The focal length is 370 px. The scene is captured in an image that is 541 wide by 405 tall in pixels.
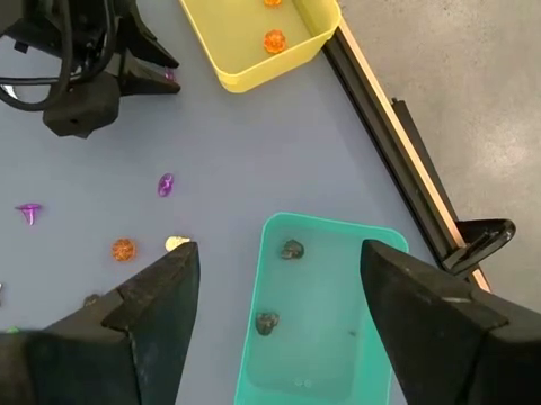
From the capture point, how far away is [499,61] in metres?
1.31

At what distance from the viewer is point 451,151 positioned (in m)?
1.27

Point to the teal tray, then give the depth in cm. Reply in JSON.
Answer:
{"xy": [319, 304], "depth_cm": 37.8}

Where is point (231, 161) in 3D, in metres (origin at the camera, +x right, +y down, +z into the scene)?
(-0.042, -0.043, 0.386)

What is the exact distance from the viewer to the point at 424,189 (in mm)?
380

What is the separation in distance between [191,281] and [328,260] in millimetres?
303

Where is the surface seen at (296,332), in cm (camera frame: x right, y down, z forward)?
(2.6, 13.2, 37.4)

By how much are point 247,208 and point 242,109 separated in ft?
0.35

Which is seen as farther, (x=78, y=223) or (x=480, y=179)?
(x=480, y=179)

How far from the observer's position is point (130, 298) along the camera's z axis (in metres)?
0.07

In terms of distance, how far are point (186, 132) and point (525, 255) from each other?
1305mm

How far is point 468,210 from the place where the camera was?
1.26m

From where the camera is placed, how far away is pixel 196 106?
389 mm

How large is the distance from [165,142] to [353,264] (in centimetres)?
23.5

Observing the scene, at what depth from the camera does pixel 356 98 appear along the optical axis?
0.39 metres

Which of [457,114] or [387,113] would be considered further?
[457,114]

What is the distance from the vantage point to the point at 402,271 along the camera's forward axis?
8.5 centimetres

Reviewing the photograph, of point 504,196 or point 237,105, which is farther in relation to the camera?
point 504,196
